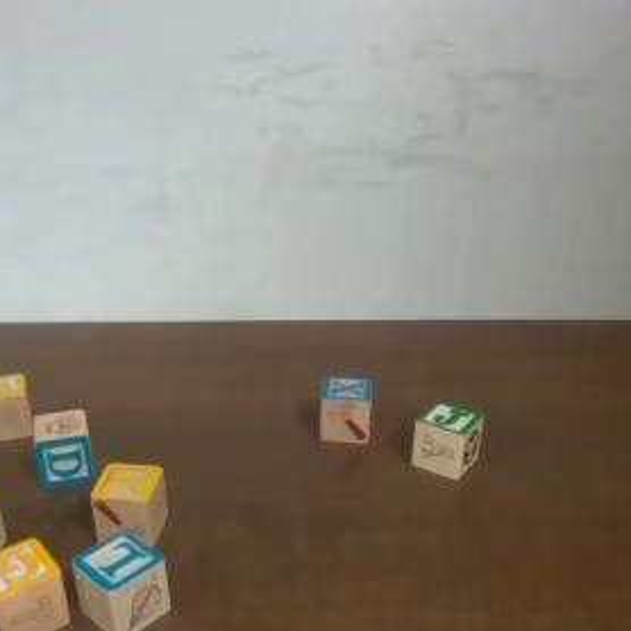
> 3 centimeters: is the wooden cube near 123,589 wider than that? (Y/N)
Y
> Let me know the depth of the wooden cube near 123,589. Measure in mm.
312 millimeters
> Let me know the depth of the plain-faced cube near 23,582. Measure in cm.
31.3 centimeters
